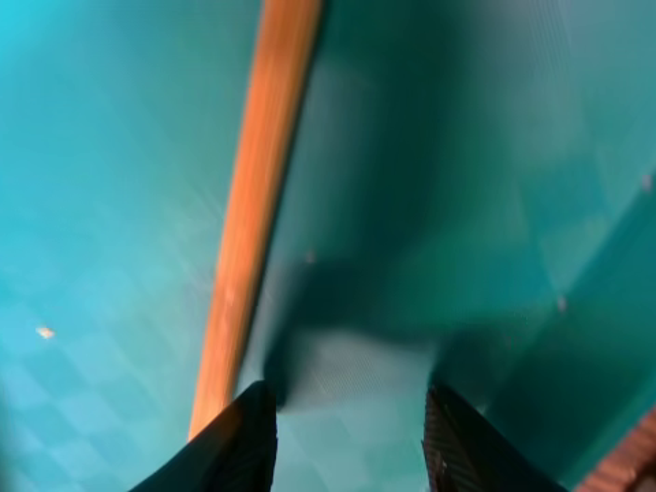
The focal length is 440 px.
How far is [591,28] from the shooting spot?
0.061m

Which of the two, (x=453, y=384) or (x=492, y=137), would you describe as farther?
(x=453, y=384)

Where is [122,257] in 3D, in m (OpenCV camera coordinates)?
(-0.040, 0.002, 0.088)

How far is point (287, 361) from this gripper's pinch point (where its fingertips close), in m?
0.016

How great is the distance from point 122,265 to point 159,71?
1.50 inches

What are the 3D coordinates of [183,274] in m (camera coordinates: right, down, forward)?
(-0.028, 0.005, 0.087)

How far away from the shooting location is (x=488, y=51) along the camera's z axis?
6.4 centimetres

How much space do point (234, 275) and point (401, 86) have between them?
0.046m

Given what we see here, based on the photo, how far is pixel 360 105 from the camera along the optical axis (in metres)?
0.070

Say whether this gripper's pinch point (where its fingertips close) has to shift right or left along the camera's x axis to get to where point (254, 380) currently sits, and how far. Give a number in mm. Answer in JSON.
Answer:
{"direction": "left", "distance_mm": 20}

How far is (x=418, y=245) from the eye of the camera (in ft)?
0.258

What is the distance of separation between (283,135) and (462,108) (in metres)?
0.029

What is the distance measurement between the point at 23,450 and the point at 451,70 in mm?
132

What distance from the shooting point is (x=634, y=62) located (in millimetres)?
62

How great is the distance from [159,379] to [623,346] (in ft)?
0.303

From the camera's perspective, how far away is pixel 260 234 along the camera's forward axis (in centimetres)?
8.2

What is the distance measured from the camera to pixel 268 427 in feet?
0.302

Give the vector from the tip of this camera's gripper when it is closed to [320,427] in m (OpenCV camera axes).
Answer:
(-0.006, 0.006, 0.005)

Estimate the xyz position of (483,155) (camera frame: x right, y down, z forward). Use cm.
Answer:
(2.5, -1.5, 7.1)

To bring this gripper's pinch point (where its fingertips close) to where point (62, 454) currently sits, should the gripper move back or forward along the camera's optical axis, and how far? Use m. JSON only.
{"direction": "forward", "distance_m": 0.018}

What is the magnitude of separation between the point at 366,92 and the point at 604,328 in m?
0.058

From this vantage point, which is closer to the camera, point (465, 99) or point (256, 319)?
point (465, 99)

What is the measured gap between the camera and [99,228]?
86 millimetres

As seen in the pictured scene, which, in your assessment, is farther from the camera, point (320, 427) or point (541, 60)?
point (320, 427)

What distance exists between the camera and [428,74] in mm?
67
